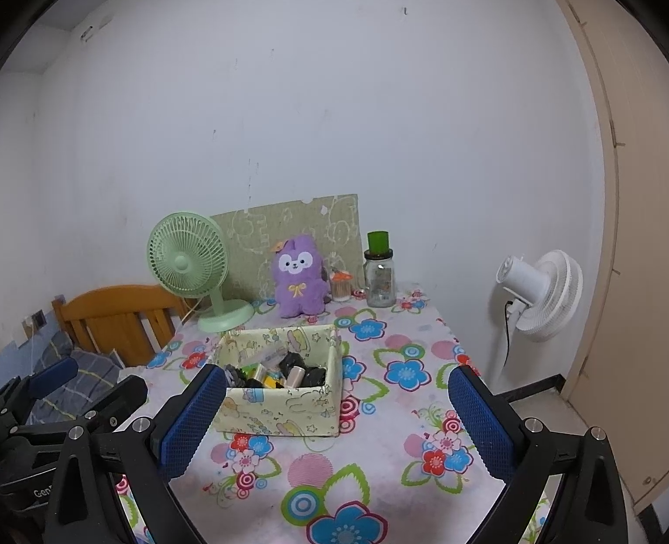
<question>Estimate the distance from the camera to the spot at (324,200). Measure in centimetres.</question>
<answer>73.3</answer>
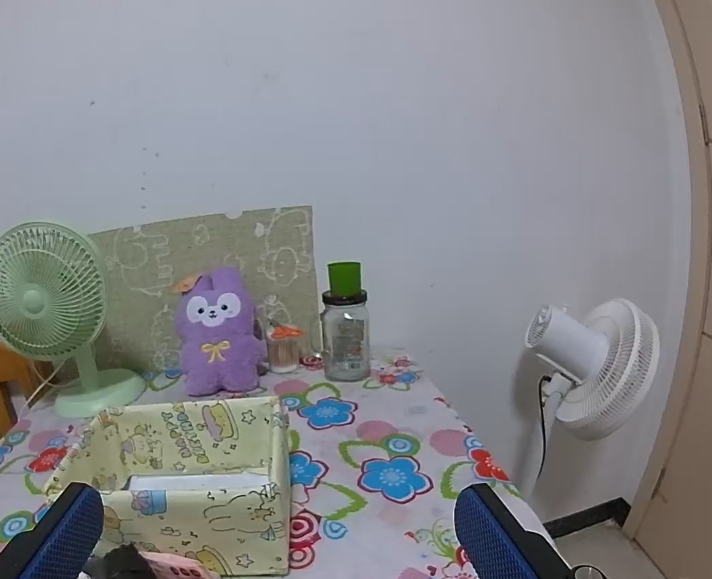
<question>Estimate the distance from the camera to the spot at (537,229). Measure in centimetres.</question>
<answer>84.8</answer>
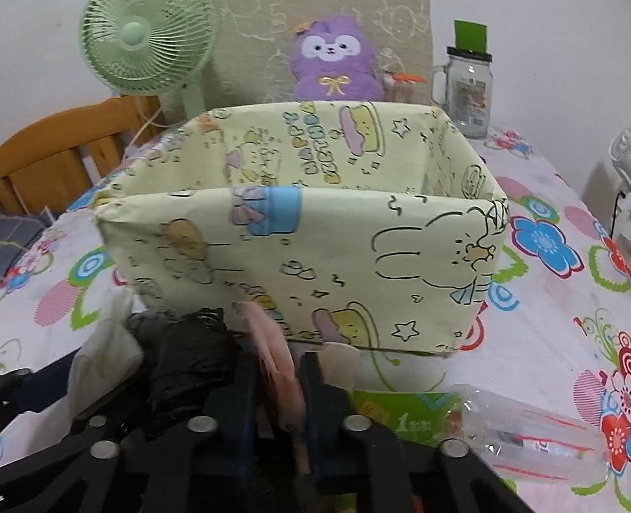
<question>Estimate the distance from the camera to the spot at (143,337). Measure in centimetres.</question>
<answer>13.1</answer>
